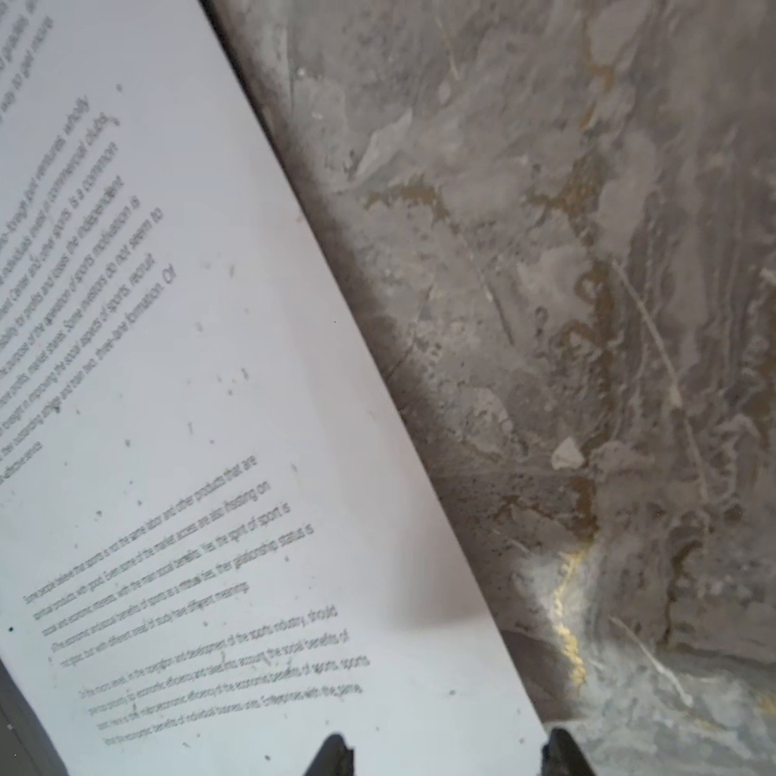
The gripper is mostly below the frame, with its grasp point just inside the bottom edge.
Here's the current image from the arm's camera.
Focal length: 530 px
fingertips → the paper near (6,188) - 0.16 m
